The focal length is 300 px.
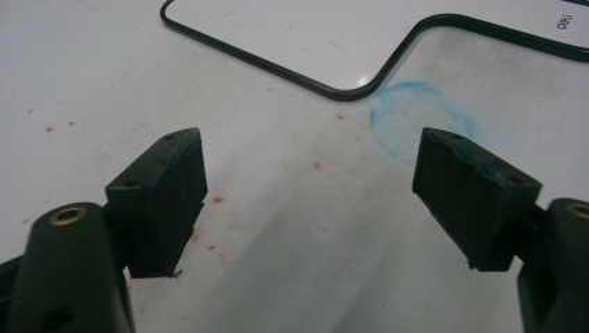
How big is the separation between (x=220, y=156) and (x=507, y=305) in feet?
0.412

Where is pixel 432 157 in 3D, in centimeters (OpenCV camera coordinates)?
(4.3, -0.3, 9.5)

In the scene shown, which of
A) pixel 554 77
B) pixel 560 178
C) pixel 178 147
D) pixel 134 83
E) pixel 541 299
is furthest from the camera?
pixel 134 83

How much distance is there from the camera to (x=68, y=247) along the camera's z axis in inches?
2.40

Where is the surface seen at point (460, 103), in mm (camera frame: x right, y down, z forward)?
(79, -30, 143)

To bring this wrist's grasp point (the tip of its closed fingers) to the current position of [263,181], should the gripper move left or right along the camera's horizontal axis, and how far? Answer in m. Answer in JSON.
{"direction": "left", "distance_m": 0.019}

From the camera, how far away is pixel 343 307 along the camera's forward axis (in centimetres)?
10.5

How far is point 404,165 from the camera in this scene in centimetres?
13.0

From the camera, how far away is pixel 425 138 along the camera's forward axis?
97 millimetres

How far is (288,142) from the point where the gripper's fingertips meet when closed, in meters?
0.036

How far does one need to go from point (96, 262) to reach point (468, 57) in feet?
0.589

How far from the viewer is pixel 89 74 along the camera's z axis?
7.21 inches

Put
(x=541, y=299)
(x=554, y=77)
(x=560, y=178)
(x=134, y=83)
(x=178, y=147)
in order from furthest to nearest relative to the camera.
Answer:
(x=134, y=83) > (x=554, y=77) > (x=560, y=178) > (x=178, y=147) > (x=541, y=299)

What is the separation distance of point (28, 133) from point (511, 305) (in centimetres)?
23.6

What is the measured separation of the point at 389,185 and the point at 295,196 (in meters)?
0.040

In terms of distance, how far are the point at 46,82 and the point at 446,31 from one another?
0.784 feet

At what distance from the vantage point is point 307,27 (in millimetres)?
177

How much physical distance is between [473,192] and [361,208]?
4.9 centimetres

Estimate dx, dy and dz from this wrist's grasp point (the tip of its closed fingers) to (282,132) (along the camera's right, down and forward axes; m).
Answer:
(-0.010, -0.012, 0.038)

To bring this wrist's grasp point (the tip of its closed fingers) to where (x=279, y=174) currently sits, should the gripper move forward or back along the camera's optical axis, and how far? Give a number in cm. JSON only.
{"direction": "forward", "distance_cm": 2.6}

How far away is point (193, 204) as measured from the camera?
9.8 centimetres

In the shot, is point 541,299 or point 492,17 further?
point 492,17

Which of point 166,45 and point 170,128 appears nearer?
point 170,128

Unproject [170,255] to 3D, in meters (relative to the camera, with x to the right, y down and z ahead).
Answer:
(-0.033, 0.024, 0.080)

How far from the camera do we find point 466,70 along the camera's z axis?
0.500 ft

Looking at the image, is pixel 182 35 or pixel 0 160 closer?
pixel 0 160

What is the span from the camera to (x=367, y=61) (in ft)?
0.517
